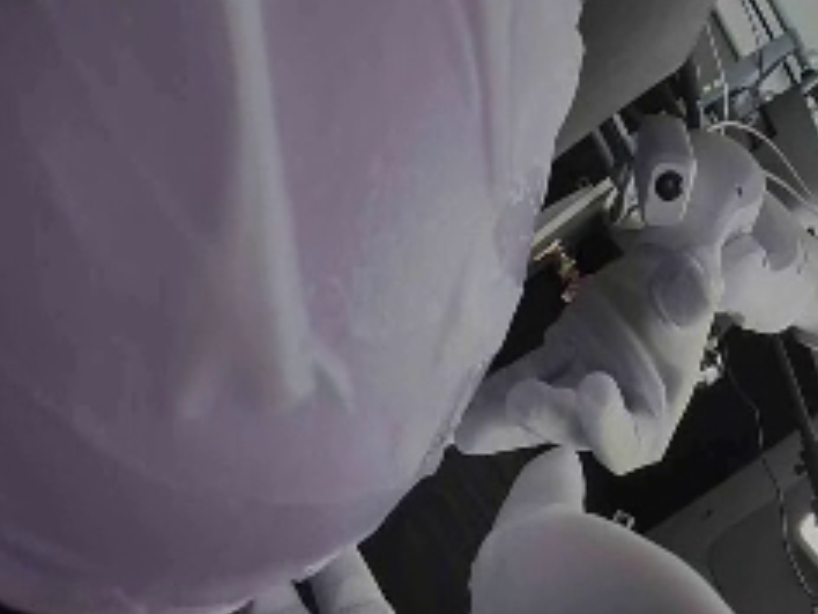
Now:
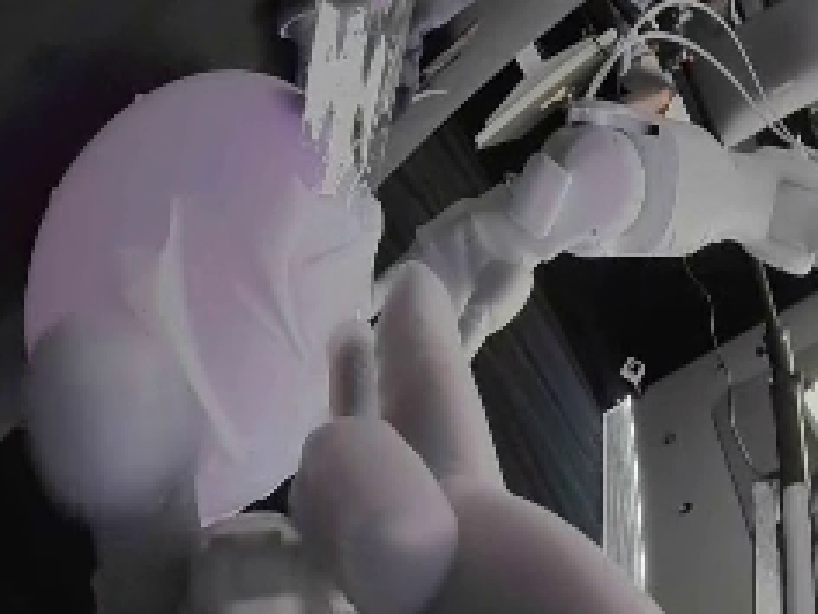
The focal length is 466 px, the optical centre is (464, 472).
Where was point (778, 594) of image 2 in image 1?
out of view
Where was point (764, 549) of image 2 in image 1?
out of view
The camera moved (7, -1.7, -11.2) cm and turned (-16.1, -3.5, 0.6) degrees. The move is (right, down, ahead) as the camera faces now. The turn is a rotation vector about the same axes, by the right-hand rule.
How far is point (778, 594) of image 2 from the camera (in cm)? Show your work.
Same point in image 1: out of view, so can't triangulate
Estimated depth ≈ 53.4 cm
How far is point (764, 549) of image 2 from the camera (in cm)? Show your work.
Same point in image 1: out of view, so can't triangulate
Estimated depth ≈ 56.9 cm
